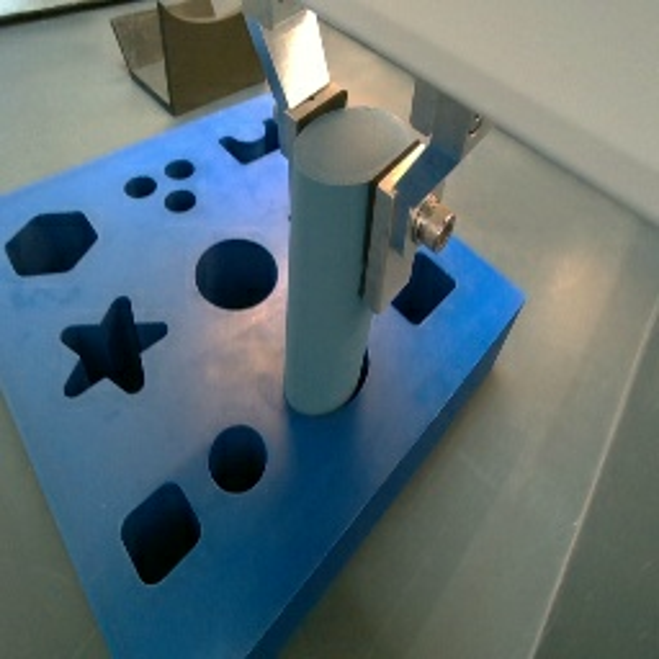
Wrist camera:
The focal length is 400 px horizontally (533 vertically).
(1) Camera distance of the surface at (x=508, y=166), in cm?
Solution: 41.6 cm.
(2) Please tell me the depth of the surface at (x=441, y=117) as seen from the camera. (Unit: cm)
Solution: 9.8 cm.
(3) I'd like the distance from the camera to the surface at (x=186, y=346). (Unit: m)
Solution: 0.185 m.
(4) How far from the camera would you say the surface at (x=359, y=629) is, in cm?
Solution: 18.0 cm.
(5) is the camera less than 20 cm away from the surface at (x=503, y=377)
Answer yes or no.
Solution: No.
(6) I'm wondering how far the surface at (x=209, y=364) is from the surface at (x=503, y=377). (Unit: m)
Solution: 0.190 m.
